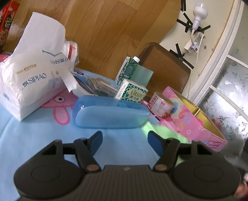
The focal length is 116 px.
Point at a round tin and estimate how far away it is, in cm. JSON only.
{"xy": [161, 105], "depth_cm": 35.0}
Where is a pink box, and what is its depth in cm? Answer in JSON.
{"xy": [195, 121], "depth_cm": 29.7}
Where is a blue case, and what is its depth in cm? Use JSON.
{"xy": [110, 114], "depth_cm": 17.2}
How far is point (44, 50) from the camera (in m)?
0.143
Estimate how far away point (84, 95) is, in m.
0.158
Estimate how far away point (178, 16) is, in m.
0.402
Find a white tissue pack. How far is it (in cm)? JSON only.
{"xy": [31, 86], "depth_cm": 11.0}
